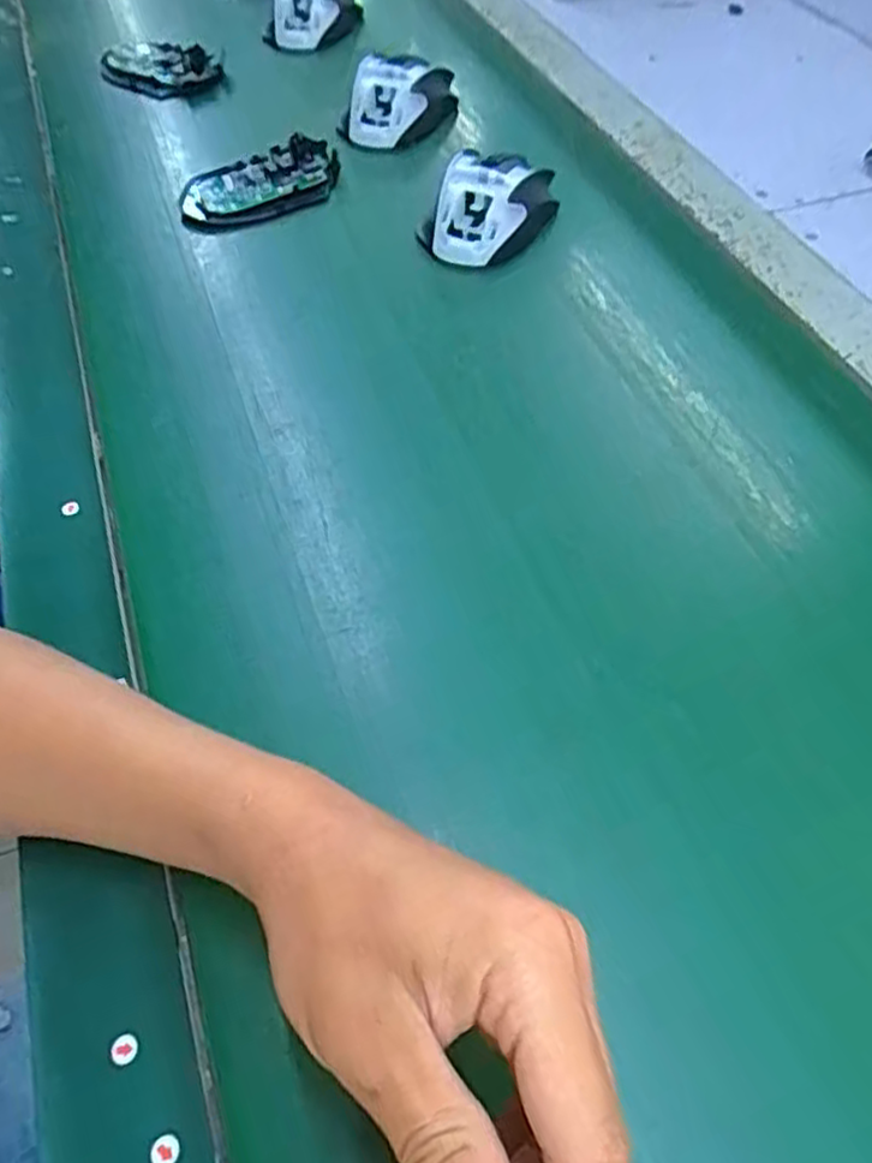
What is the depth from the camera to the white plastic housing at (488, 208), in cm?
49.7
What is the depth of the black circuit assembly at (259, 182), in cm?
53.3
